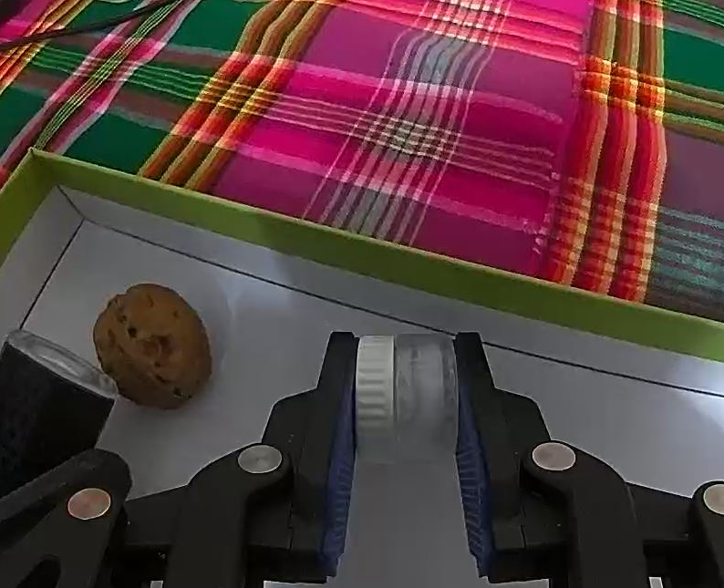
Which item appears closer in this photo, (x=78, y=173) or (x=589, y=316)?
(x=589, y=316)

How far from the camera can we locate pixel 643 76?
0.554ft

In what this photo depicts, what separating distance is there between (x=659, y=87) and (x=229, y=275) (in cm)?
15.4

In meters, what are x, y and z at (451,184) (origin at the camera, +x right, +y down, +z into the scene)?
(0.025, -0.031, 0.156)

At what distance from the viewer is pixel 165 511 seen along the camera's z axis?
0.253 ft

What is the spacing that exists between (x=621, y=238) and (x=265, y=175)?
10.5 centimetres

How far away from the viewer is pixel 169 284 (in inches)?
5.89

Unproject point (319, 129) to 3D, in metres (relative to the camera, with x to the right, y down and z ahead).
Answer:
(-0.014, -0.051, 0.170)

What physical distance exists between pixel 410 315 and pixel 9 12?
0.278 m

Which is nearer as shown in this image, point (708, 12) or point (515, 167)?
point (515, 167)

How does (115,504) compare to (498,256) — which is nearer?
(115,504)

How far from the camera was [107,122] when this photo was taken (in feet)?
0.604

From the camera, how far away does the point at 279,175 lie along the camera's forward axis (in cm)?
16.4

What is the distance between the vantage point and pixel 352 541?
11.7cm

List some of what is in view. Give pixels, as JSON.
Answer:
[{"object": "clear jar", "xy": [409, 401]}]

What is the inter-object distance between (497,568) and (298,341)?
81mm

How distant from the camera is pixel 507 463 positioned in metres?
0.080

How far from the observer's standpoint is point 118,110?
18.6cm
